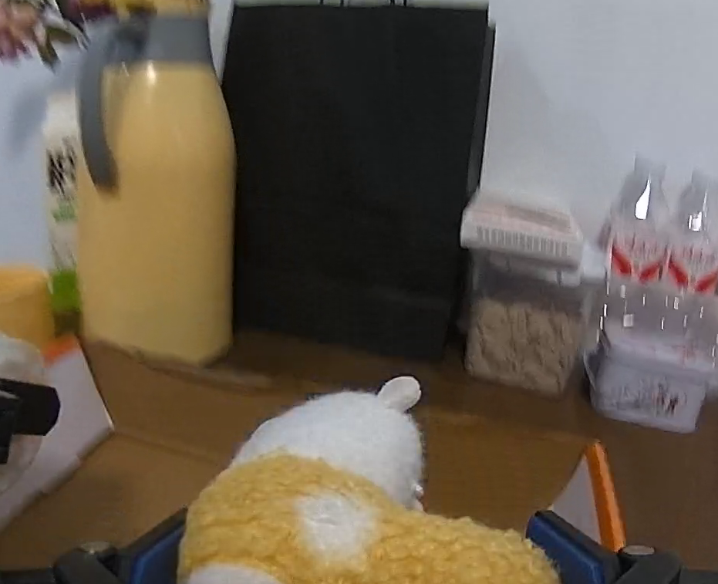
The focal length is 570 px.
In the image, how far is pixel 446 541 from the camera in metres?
0.103

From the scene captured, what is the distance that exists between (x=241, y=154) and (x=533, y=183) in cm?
29.8

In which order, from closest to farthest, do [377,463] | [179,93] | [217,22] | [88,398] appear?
[377,463] < [88,398] < [179,93] < [217,22]

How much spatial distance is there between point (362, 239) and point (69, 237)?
0.309 m

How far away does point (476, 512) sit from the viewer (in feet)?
1.029

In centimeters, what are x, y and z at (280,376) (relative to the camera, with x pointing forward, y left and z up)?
(48.6, 6.8, -7.1)

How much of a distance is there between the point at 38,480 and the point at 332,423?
25.1cm

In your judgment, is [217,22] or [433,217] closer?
[433,217]

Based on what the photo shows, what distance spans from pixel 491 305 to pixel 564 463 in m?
0.216

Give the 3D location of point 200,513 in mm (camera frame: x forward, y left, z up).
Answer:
(109, 33, -45)

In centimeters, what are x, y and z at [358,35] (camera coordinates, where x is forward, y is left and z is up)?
(48.5, 0.1, 23.5)

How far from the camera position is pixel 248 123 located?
542mm

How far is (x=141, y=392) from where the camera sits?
351 millimetres

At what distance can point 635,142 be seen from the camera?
1.743 ft

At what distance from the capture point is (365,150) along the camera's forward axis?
507 millimetres

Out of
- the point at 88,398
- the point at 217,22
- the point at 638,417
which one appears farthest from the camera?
the point at 217,22

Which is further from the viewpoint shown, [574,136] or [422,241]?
[574,136]

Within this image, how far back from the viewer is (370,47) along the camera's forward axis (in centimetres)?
48.3

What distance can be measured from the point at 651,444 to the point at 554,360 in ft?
0.371

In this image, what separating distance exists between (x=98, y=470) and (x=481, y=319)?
335 mm

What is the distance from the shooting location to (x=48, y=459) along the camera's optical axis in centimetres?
30.6

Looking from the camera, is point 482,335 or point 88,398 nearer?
point 88,398

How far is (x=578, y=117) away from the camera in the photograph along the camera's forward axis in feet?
1.785
